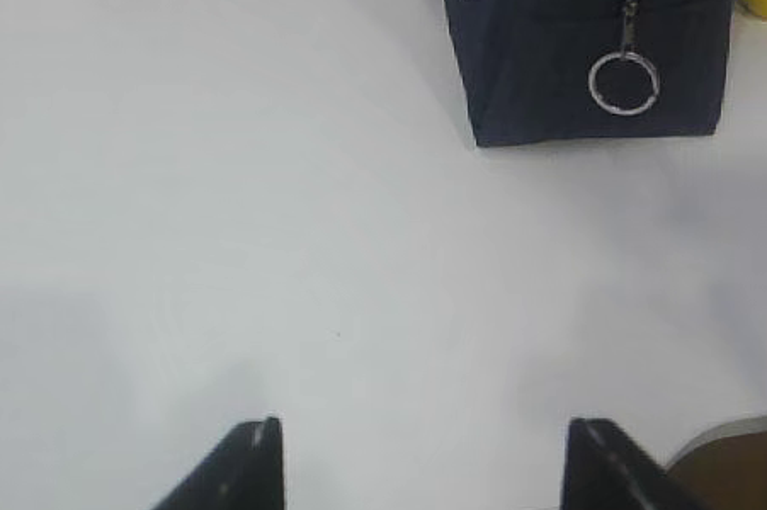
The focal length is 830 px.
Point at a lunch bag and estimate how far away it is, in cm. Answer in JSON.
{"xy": [587, 0], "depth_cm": 31.4}
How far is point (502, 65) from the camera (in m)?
0.34
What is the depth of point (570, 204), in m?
0.39
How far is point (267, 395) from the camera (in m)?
0.33
